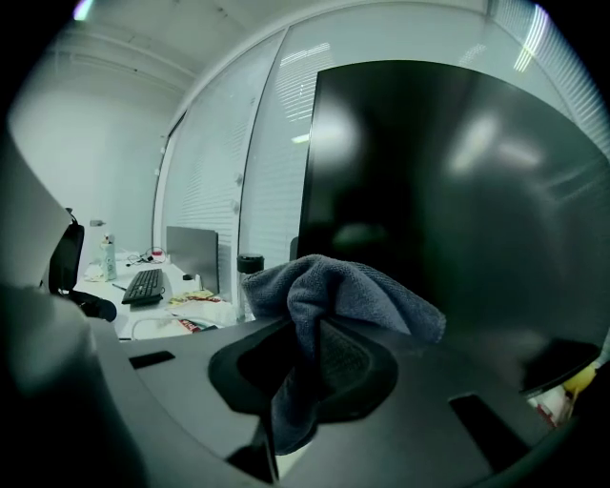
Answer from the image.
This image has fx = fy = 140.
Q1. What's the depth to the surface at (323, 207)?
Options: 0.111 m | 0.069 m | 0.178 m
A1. 0.111 m

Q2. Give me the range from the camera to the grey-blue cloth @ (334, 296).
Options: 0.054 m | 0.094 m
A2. 0.094 m

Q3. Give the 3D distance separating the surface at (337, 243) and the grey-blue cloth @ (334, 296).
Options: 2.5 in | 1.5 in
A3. 1.5 in

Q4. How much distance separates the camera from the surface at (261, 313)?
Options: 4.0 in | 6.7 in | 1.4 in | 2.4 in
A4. 4.0 in

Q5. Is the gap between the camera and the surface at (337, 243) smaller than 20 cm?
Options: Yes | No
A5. Yes

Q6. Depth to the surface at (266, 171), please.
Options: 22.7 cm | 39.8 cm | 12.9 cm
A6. 39.8 cm

